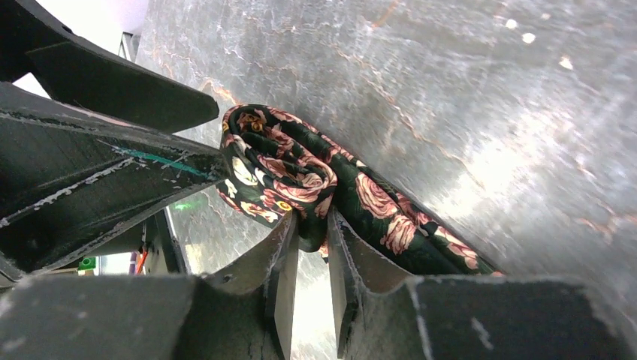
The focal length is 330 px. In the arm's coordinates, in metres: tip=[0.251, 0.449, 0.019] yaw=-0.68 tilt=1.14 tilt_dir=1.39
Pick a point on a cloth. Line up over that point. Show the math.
Cloth: at (297, 174)
Going straight down, the gripper lands at: (332, 216)
Gap right in the image: about 0.001 m
Gap up in the image: about 0.020 m
Image right, in the arm's axes = (cos(yaw), sin(yaw)) = (cos(-0.68), sin(-0.68)) = (0.778, -0.629)
Image up, in the arm's axes = (-sin(yaw), cos(yaw)) = (0.629, 0.778)
Move = gap right * image right + gap up * image up = 0.001 * (0.778, -0.629) + 0.020 * (0.629, 0.778) = (0.013, 0.015) m
Goal = tip + move = (0.251, 0.449) + (0.013, 0.015) = (0.264, 0.464) m
Distance to move = sqrt(0.013^2 + 0.015^2) = 0.01985 m
Lined up before moving (within 0.02 m)? 0.01985 < 0.02, so yes
